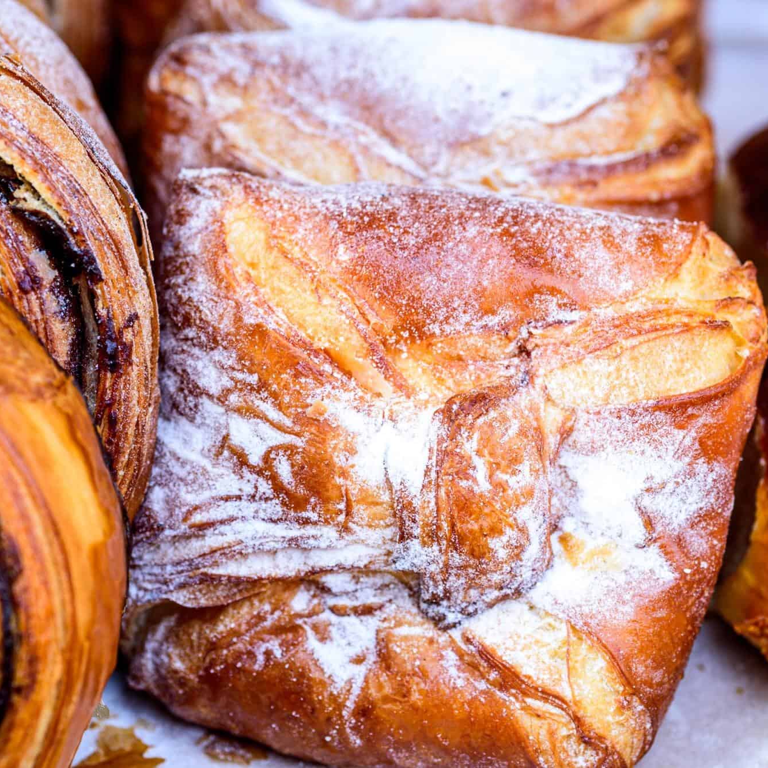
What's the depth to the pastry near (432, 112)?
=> 29.9 cm
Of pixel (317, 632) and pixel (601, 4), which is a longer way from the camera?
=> Pixel (601, 4)
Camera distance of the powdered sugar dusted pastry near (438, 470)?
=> 24.2 cm
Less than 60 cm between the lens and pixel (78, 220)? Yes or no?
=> Yes
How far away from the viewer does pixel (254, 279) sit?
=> 25.6 cm
